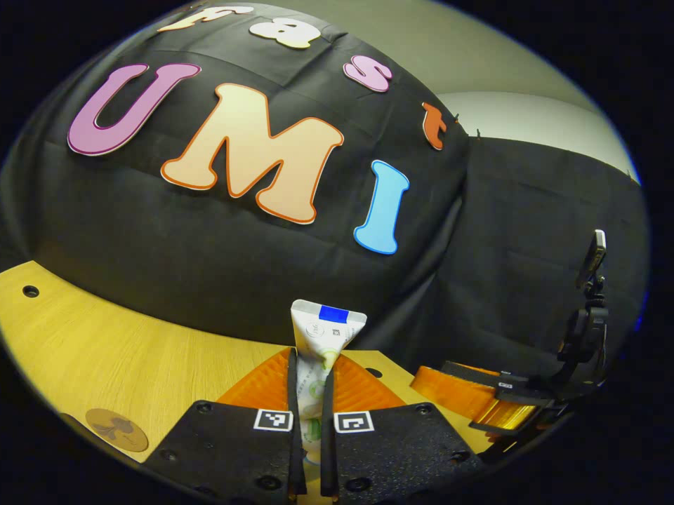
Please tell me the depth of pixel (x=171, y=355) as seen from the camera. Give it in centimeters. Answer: 27.4
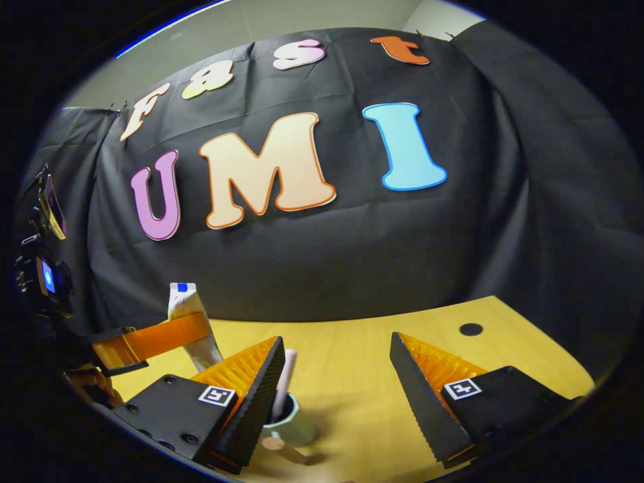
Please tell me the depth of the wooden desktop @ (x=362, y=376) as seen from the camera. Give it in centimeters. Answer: 29.2
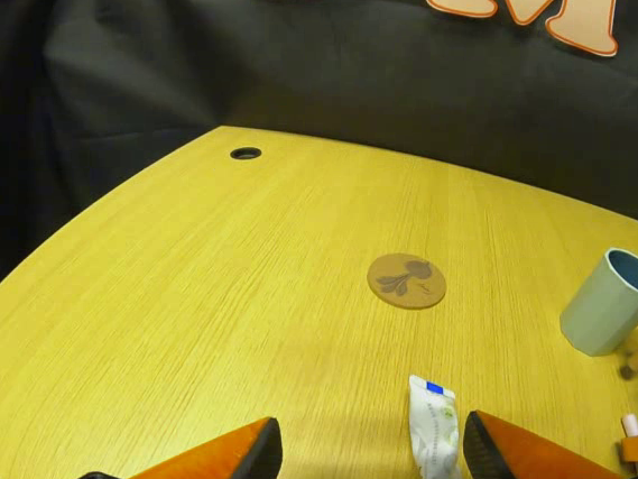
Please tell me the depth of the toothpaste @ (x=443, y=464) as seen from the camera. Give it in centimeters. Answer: 17.1
